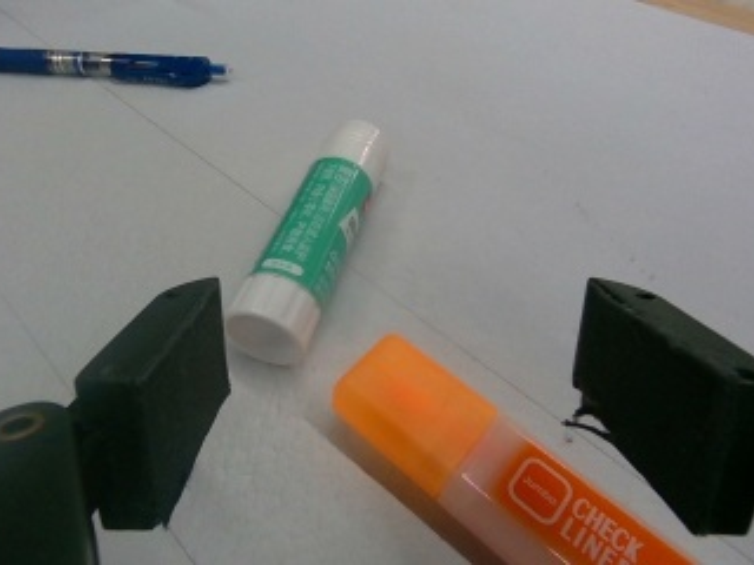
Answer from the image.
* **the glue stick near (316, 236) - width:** 1 inch
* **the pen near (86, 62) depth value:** 10 inches
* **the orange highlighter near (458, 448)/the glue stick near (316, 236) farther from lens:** the glue stick
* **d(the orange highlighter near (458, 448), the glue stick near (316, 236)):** 3 inches
